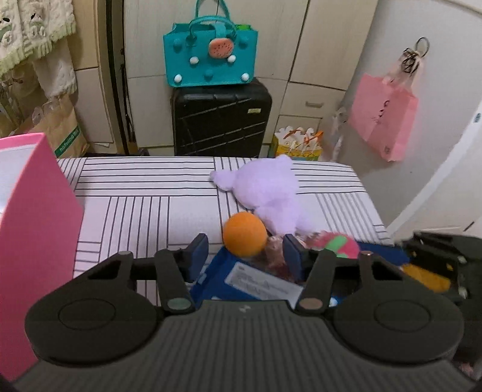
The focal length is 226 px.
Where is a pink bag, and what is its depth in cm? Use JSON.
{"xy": [386, 117], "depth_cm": 69.1}
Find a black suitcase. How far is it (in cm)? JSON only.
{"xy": [221, 117], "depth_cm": 74.6}
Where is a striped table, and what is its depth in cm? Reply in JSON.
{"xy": [145, 193], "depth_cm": 23.7}
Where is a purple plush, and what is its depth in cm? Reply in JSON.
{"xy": [265, 193], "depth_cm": 22.8}
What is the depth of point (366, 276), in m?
0.074
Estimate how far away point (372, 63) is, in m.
0.801
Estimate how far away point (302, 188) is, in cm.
28.4
